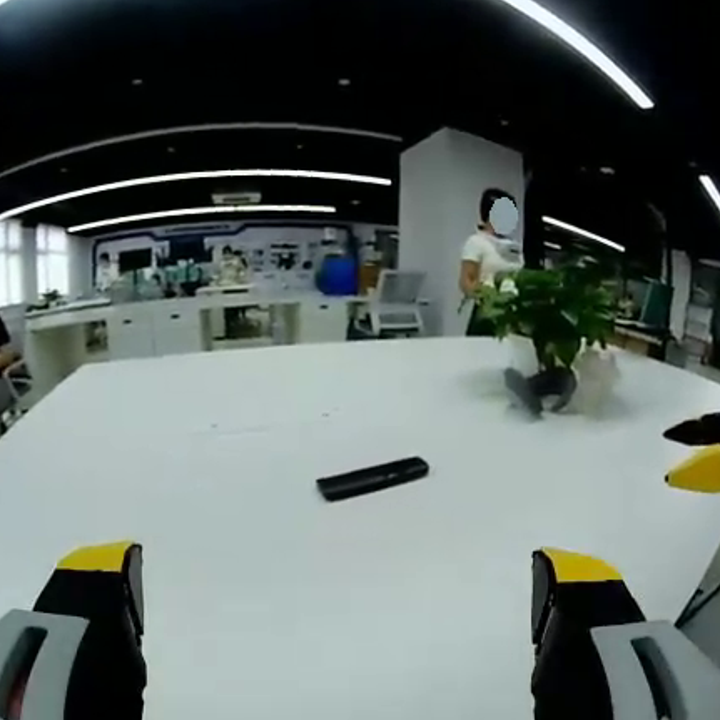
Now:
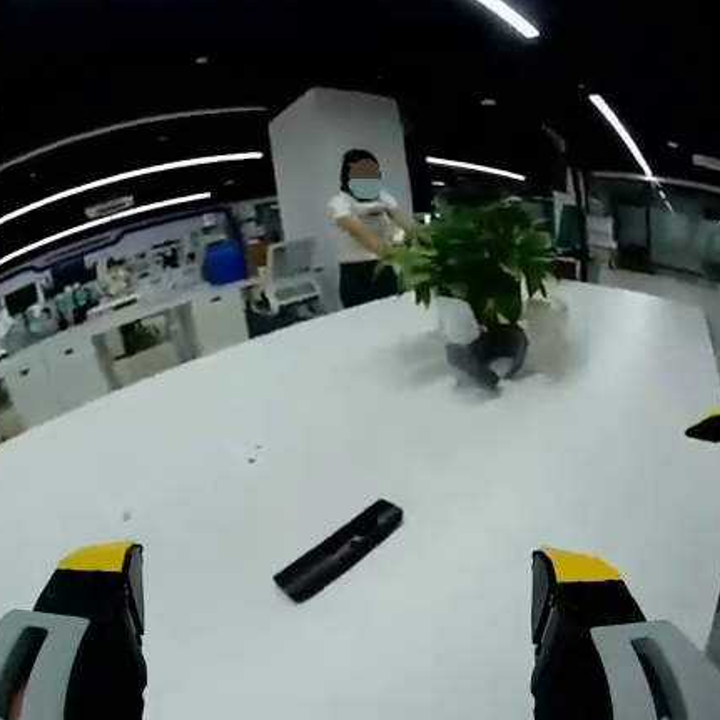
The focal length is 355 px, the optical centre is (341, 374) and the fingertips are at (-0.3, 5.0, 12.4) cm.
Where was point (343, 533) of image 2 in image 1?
[380, 468]
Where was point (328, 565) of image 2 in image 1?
[362, 485]
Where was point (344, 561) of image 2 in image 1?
[375, 485]
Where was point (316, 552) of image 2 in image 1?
[356, 474]
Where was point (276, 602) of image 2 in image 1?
[313, 500]
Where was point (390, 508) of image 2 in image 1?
[420, 464]
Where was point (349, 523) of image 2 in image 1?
[387, 464]
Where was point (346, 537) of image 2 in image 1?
[382, 471]
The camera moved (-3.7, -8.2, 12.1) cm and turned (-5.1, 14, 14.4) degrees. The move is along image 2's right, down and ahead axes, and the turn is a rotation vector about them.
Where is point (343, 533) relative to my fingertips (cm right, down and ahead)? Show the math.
Same point in image 1: (380, 468)
Lens distortion: too large to triangulate
Depth by eye ≈ 33.4 cm
Right of the camera ≈ 0.2 cm
Down from the camera ≈ 16.1 cm
Offset = (right, down, depth) − fingertips = (0.2, 16.1, 33.4) − (-0.3, 5.0, 12.4) = (0.5, 11.1, 21.0) cm
Would the fingertips close on that exact spot? no
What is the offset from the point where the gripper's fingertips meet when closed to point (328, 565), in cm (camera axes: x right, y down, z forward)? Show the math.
Same point in image 1: (362, 485)
Lens distortion: too large to triangulate
Depth by eye ≈ 30.1 cm
Right of the camera ≈ -1.2 cm
Down from the camera ≈ 18.0 cm
Offset = (right, down, depth) − fingertips = (-1.2, 18.0, 30.1) − (-0.3, 5.0, 12.4) = (-0.9, 13.0, 17.7) cm
Would the fingertips close on that exact spot? no
